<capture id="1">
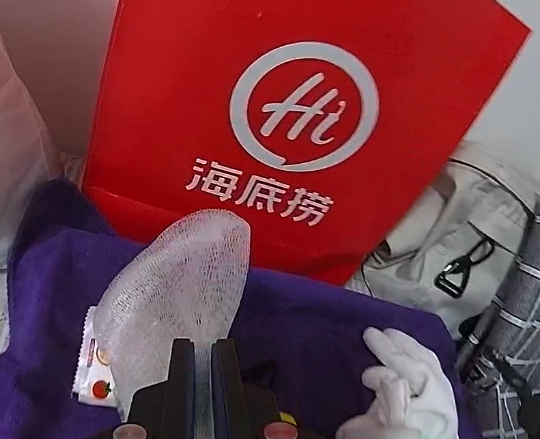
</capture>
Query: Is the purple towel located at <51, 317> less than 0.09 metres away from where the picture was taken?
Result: no
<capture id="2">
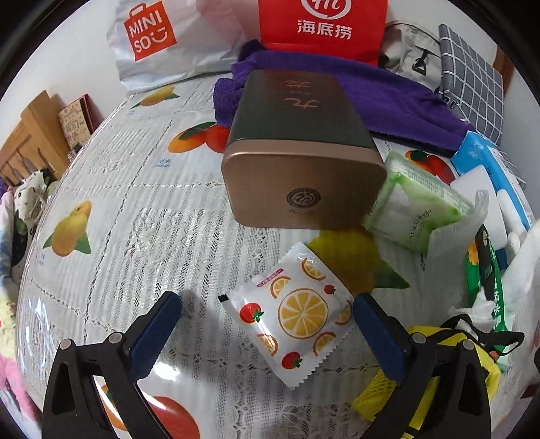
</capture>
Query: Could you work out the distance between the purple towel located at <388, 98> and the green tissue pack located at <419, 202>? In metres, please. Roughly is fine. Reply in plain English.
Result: A string stretched from the purple towel located at <388, 98> to the green tissue pack located at <419, 202> would measure 0.27 metres.
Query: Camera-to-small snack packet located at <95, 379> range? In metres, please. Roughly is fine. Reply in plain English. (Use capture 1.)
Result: The range from the camera to the small snack packet located at <95, 379> is 0.22 metres.
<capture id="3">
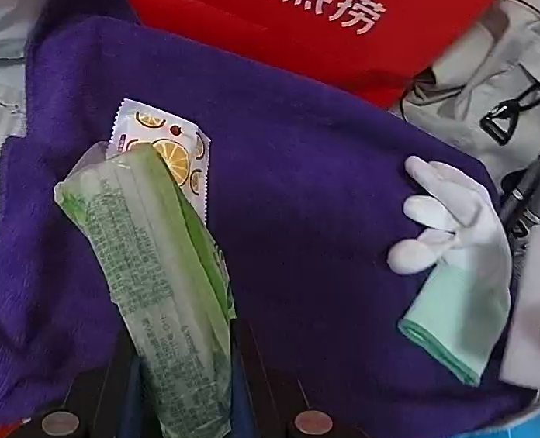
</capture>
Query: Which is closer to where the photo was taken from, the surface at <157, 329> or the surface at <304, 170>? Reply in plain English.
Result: Checking the surface at <157, 329> against the surface at <304, 170>, the one with less depth is the surface at <157, 329>.
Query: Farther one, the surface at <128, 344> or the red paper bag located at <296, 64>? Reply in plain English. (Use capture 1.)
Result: From the camera's viewpoint, the farther of the surface at <128, 344> and the red paper bag located at <296, 64> is the red paper bag located at <296, 64>.
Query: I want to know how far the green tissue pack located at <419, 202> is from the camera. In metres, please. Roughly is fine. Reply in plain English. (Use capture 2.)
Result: The estimated depth of the green tissue pack located at <419, 202> from the camera is 0.09 metres.
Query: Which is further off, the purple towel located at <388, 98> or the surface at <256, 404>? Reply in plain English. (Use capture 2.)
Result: As for the purple towel located at <388, 98> and the surface at <256, 404>, the farther away is the purple towel located at <388, 98>.
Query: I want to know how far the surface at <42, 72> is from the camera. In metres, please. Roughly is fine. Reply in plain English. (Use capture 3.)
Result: Measured from the camera, the surface at <42, 72> is 0.22 metres away.
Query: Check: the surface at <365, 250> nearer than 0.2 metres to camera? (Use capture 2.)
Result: yes
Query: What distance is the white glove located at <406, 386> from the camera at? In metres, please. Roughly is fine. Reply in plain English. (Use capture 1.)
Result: The distance from the camera to the white glove located at <406, 386> is 0.27 metres.
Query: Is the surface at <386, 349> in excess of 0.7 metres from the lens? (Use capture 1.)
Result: no
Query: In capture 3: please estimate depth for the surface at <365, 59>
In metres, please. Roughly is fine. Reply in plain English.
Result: Relative to the camera, the surface at <365, 59> sits at a depth of 0.31 metres.
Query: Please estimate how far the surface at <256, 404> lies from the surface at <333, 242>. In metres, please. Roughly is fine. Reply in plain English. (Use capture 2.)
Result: As the crow flies, the surface at <256, 404> to the surface at <333, 242> is 0.11 metres.
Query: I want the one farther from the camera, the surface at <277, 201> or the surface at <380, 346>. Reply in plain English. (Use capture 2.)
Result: Out of the surface at <277, 201> and the surface at <380, 346>, the one further from the camera is the surface at <277, 201>.
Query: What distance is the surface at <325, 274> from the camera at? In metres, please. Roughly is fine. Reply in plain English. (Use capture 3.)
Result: The distance from the camera to the surface at <325, 274> is 0.29 metres.
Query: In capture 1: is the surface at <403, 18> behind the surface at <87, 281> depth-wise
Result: no
